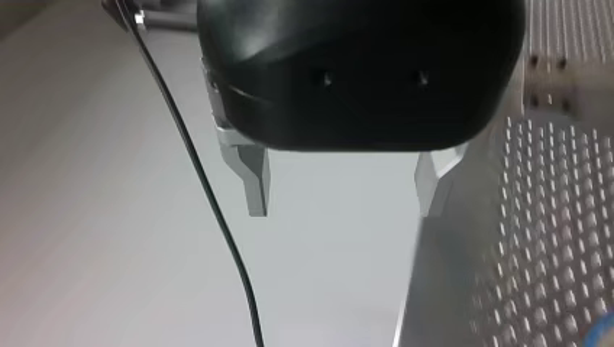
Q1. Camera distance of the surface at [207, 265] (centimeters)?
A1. 38.3 cm.

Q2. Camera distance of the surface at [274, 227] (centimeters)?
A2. 40.4 cm.

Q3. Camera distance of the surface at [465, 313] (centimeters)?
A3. 32.4 cm.

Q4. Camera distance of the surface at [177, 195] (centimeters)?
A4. 44.3 cm.

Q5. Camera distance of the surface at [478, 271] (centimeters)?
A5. 34.6 cm.

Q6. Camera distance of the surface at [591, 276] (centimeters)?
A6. 33.6 cm.

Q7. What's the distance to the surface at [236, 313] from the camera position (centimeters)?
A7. 34.9 cm.

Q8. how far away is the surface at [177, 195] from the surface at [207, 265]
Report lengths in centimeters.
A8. 9.6 cm.

